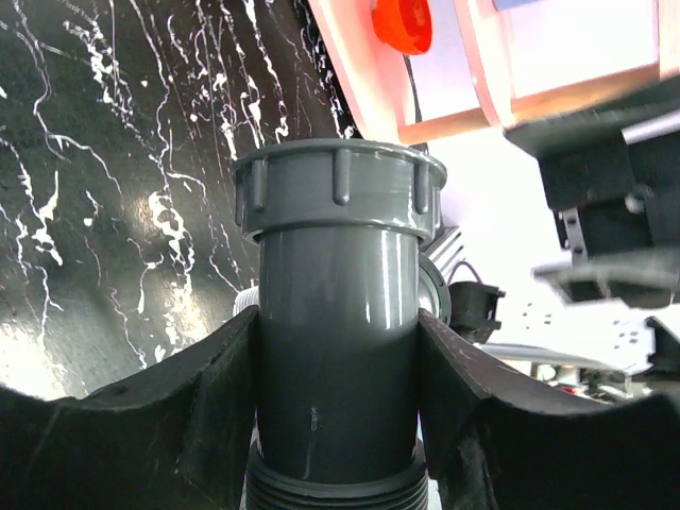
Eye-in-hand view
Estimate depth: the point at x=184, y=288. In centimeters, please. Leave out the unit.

36.1

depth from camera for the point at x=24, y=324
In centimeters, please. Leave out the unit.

26.6

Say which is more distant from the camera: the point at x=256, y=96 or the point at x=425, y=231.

point at x=256, y=96

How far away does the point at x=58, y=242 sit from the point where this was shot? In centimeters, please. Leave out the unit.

28.4

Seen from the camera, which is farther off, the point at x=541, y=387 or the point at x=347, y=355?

point at x=347, y=355

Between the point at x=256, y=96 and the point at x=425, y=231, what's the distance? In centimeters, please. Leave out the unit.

37.6

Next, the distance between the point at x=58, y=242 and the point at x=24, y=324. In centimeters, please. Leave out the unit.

5.8

